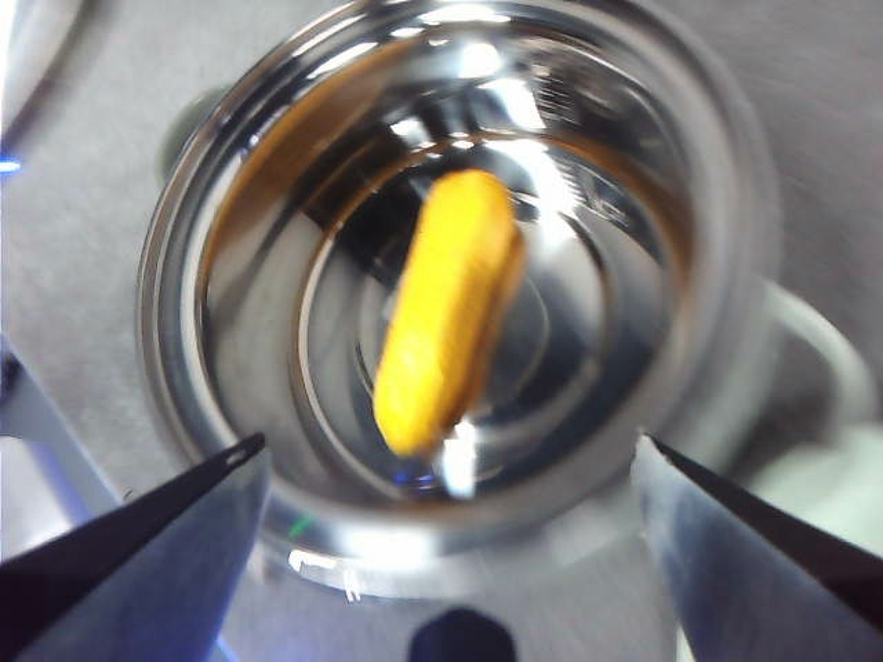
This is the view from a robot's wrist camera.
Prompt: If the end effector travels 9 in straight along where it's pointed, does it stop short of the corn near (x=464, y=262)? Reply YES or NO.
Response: NO

